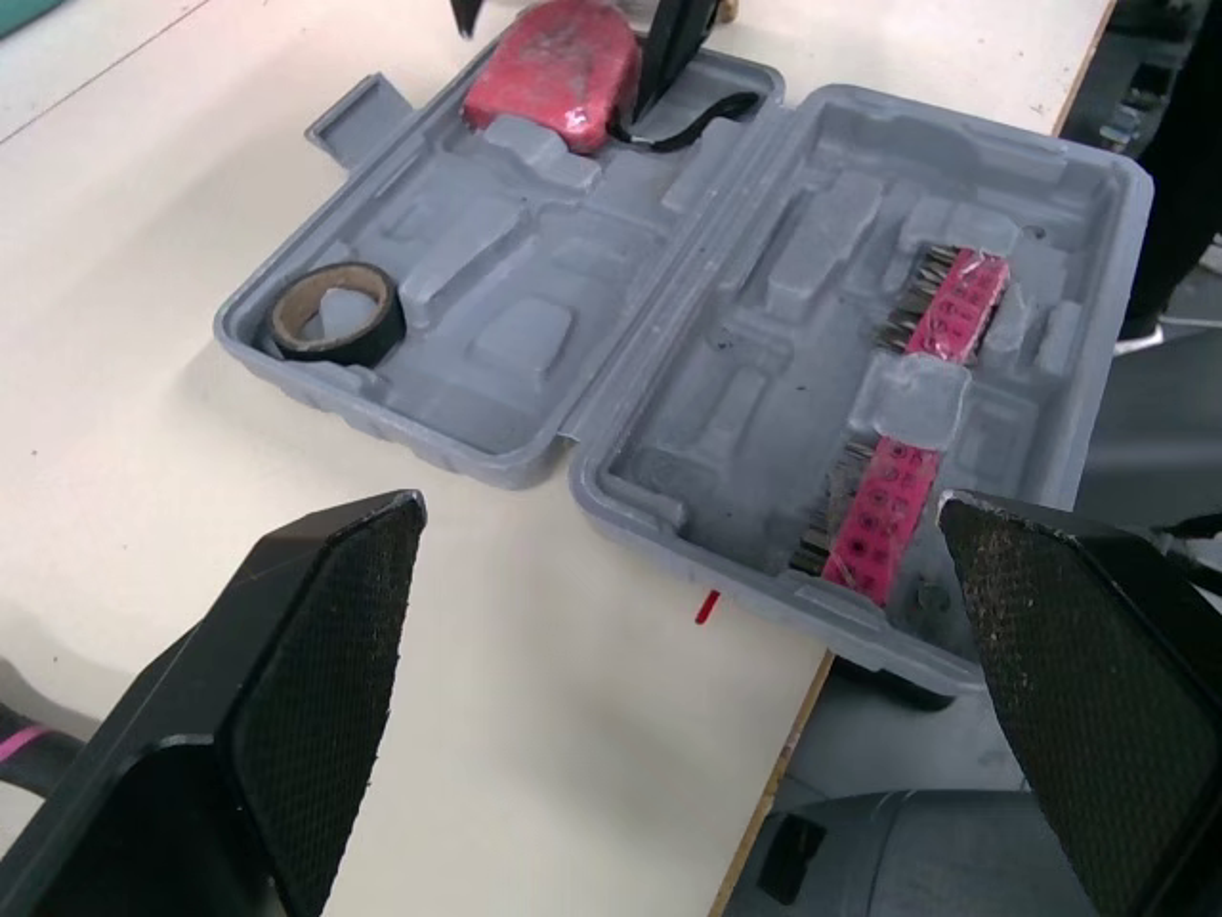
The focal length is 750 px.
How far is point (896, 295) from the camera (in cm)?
24.2
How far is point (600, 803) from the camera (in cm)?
17.3
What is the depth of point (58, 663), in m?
0.197
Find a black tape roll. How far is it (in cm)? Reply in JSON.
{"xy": [363, 348], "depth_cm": 23.5}
